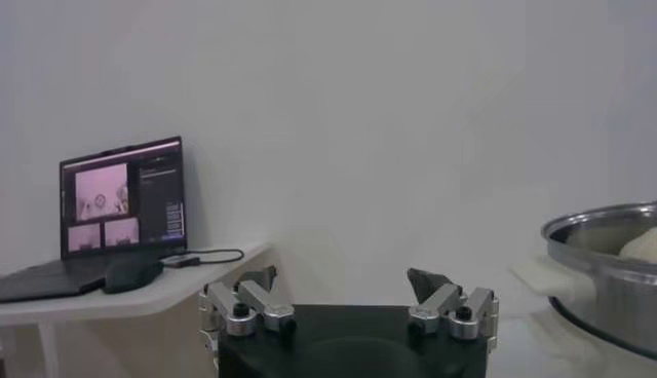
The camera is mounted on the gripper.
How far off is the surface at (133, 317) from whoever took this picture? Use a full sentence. In this image, the depth of the surface at (133, 317) is roughly 83.4 cm.
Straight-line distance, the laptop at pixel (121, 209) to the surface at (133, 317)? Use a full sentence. The estimated distance from the surface at (133, 317) to the laptop at pixel (121, 209) is 28.0 cm.
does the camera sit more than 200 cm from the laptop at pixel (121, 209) no
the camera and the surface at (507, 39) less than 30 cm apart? no
